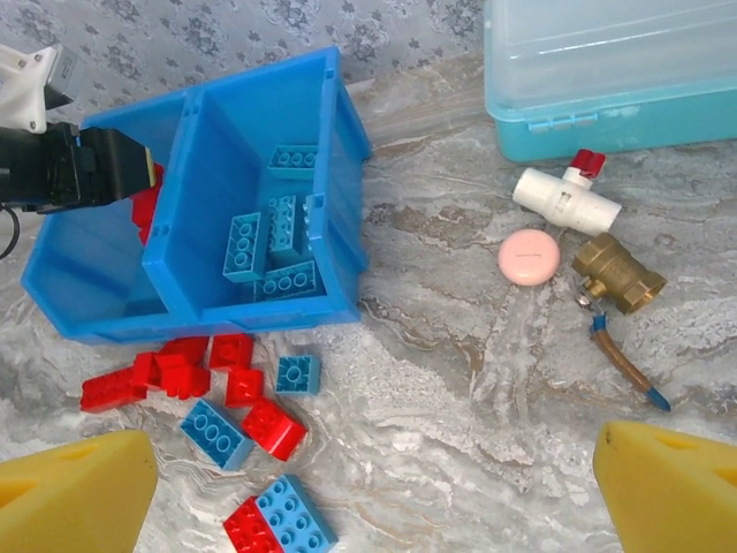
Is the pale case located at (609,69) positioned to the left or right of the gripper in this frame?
Easy: right.
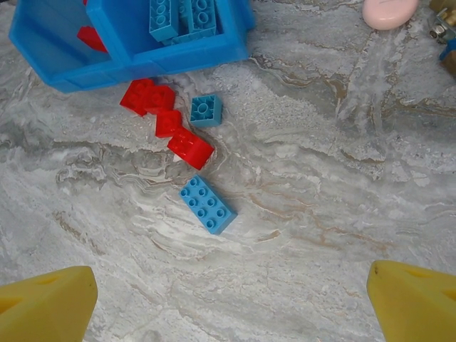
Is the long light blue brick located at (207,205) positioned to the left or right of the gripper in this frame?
Easy: left.
